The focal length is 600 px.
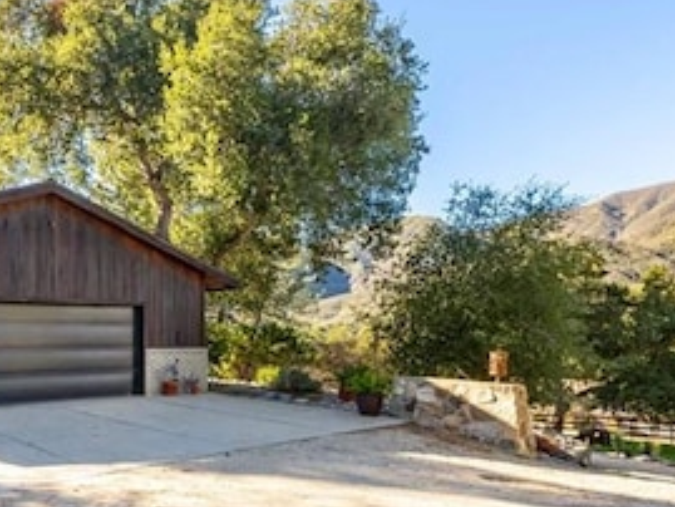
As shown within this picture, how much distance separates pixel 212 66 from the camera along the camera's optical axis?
48.8 ft

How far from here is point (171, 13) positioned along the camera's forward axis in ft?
57.5

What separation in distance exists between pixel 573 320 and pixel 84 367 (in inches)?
384

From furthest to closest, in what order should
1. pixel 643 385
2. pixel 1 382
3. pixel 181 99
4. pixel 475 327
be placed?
1. pixel 643 385
2. pixel 181 99
3. pixel 475 327
4. pixel 1 382

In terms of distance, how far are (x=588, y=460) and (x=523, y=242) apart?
16.4ft

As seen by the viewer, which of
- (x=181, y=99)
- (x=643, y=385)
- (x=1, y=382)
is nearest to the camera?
(x=1, y=382)

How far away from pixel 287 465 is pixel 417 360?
20.4 ft

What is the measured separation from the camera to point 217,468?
20.4ft

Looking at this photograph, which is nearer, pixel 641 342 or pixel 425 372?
pixel 425 372

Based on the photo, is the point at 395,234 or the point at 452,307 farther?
the point at 395,234

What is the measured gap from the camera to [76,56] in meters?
16.9

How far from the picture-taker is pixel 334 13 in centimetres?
1673

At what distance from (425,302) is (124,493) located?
850 centimetres

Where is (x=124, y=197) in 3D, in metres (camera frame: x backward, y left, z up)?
(-18.61, 6.83, 1.79)

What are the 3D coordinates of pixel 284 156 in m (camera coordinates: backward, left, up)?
(-14.94, 1.41, 2.22)

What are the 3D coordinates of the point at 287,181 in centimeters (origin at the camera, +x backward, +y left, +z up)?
(-1487, 134, 163)

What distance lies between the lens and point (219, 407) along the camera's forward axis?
1061 centimetres

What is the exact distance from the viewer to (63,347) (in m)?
10.7

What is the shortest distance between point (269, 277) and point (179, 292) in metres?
5.17

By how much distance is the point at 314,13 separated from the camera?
17.0 m

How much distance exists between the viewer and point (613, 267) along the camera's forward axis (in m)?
26.7

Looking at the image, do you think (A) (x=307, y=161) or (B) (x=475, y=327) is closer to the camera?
(B) (x=475, y=327)

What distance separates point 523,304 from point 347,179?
5889 mm
